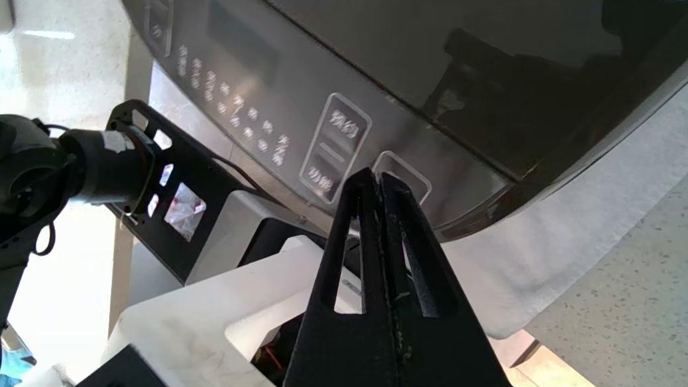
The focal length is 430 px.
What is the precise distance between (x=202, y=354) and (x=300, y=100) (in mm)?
156

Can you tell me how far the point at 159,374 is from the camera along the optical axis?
0.216m

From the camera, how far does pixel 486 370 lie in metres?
0.071

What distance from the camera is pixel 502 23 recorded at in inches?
5.15

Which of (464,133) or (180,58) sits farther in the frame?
(180,58)

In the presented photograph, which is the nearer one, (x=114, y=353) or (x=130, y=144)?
(x=114, y=353)

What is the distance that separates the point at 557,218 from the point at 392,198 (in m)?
0.247

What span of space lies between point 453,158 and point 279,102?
8.0 cm

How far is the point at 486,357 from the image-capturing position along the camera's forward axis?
7.4cm

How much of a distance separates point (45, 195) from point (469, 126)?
438 millimetres

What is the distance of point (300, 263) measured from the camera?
38.6cm

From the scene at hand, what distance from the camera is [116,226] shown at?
0.699m

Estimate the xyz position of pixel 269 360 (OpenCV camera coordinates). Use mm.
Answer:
(-77, 172, 439)

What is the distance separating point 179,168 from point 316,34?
37.3 cm

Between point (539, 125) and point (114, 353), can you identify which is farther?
point (114, 353)

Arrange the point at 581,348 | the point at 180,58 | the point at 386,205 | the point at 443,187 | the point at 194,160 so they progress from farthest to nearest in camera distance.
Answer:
the point at 194,160, the point at 581,348, the point at 180,58, the point at 443,187, the point at 386,205

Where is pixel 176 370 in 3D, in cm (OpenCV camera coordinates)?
(-8.8, 9.3, 22.2)

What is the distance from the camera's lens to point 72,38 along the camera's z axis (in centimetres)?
63.1

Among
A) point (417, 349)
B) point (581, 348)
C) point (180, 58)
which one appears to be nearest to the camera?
point (417, 349)

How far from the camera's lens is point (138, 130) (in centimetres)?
51.3

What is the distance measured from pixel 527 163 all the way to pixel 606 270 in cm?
24.1

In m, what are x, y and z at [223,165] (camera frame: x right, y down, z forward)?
(-0.134, -0.031, 0.479)

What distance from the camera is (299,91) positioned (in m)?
0.179
